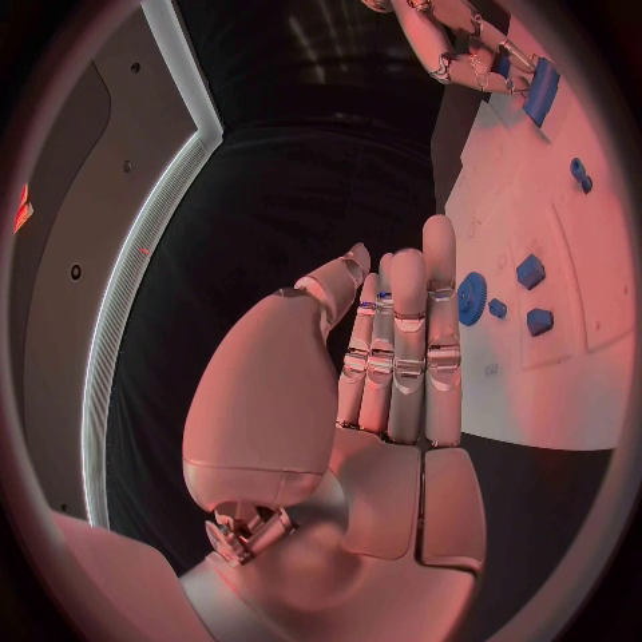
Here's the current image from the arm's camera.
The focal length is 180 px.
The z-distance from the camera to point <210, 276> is 77.9 centimeters.
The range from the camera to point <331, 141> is 85.6 centimeters.
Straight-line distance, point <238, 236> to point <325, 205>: 43.5 centimeters.
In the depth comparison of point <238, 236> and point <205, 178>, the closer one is point <238, 236>.
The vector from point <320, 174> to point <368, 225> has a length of 35.7 centimeters.
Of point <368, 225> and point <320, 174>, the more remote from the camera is point <320, 174>.
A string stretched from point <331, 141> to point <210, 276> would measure 88.9 centimeters.
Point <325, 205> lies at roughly 73.3 centimeters from the camera.
